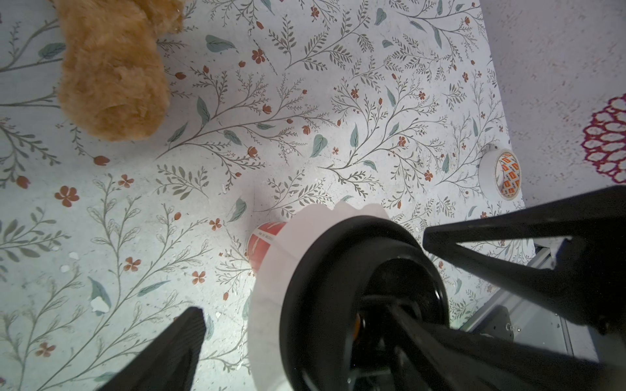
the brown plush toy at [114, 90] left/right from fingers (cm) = 13 to the left
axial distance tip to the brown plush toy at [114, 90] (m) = 0.10
